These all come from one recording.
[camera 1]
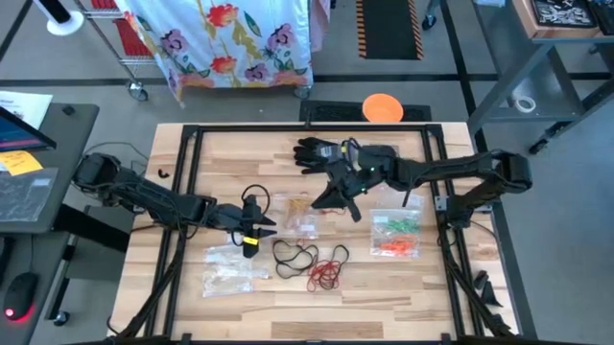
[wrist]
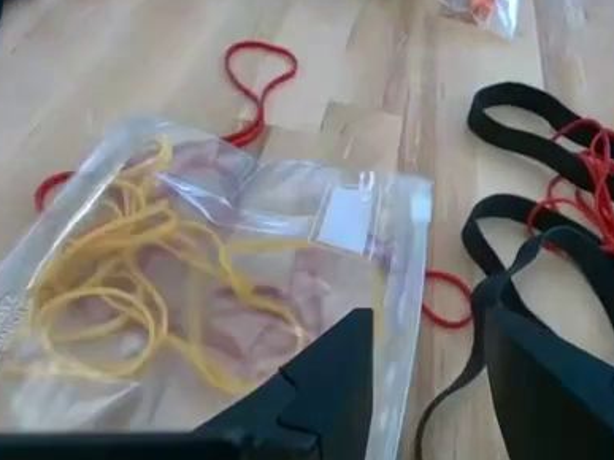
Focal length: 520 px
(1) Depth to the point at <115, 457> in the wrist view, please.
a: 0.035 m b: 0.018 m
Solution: a
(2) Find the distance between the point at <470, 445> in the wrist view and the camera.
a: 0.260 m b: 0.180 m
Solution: b
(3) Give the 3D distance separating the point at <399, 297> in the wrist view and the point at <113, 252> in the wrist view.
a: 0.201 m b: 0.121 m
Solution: b
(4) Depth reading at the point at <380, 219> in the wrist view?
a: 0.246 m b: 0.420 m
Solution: a
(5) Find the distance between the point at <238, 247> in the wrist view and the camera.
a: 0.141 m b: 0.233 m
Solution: b
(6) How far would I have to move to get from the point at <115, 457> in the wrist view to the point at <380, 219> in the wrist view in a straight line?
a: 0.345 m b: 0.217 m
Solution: b
